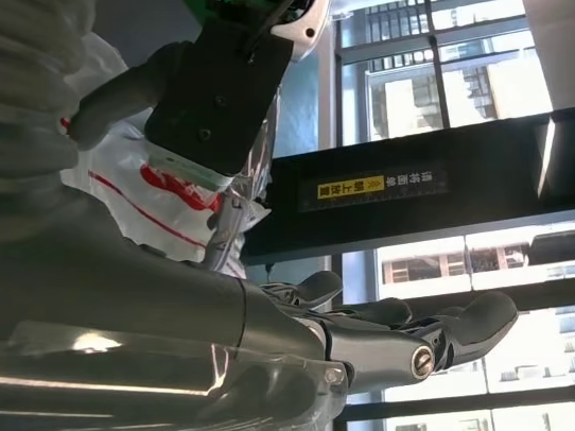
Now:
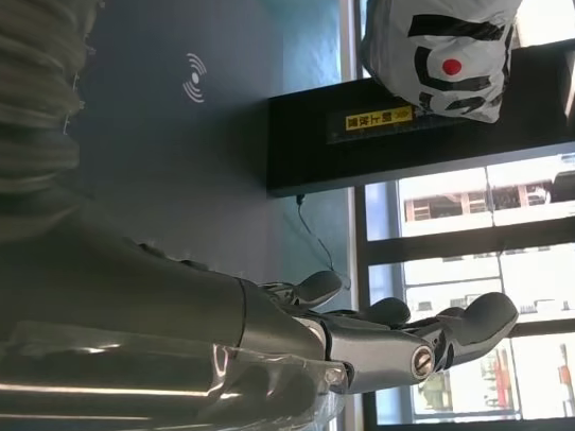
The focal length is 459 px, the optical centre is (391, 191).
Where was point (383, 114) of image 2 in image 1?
[355, 183]
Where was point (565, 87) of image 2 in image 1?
[538, 159]
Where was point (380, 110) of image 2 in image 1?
[352, 179]
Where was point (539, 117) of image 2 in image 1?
[513, 187]
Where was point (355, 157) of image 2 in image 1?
[327, 225]
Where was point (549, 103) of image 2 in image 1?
[522, 174]
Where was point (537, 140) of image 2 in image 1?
[511, 211]
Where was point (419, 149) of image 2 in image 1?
[393, 218]
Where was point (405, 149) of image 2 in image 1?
[379, 218]
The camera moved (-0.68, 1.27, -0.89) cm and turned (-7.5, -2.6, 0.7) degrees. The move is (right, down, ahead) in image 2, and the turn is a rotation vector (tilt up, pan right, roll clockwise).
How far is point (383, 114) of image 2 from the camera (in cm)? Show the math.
Same point in image 1: (355, 183)
Lens distortion: small
With the camera's turn undone = (355, 183) rotated by (7.5, 2.6, -0.7) degrees = (375, 123)
Shift in y = 123 - 114 = 9 px, too small to triangulate
Depth ≈ 64.2 cm
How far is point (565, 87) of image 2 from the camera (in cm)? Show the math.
Same point in image 1: (538, 159)
Lens distortion: small
With the camera's turn undone = (538, 159) rotated by (7.5, 2.6, -0.7) degrees = (564, 95)
Shift in y = 95 - 87 = 8 px, too small to triangulate
Depth ≈ 58.1 cm
